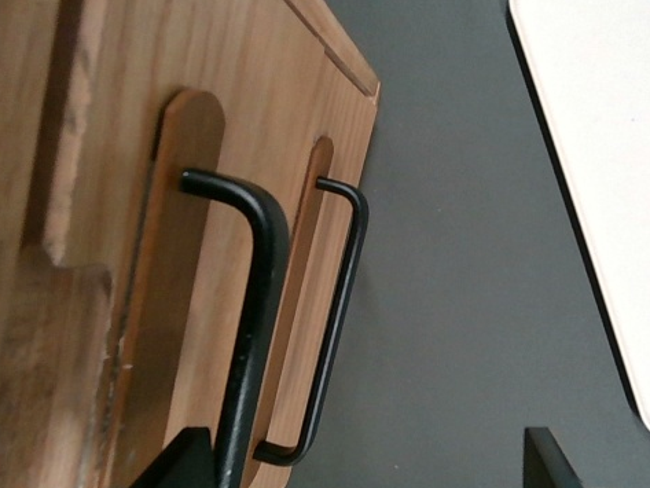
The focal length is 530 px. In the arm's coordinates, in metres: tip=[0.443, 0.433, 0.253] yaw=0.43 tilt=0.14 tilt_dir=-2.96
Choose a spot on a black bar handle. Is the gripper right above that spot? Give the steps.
Black bar handle: pixel (265, 215)
Spot straight below the gripper: (430, 289)
Gap right in the picture ≈ -0.022 m
Gap up in the picture ≈ 0.065 m
Picture right, in the arm's axes = (cos(yaw), sin(yaw)) = (cos(0.43), sin(0.43)) = (0.909, 0.417)
Picture up, in the arm's axes = (-sin(yaw), cos(yaw)) = (-0.417, 0.909)
Move = gap right · picture right + gap up · picture up = -0.022 · (0.909, 0.417) + 0.065 · (-0.417, 0.909) = (-0.047, 0.050) m
New position = tip + move = (0.443, 0.433) + (-0.047, 0.050) = (0.396, 0.483) m
Length of the move = √((-0.047)² + 0.050²) = 0.069 m
Lined up (within 0.02 m)? 0.069 ≥ 0.02, so no
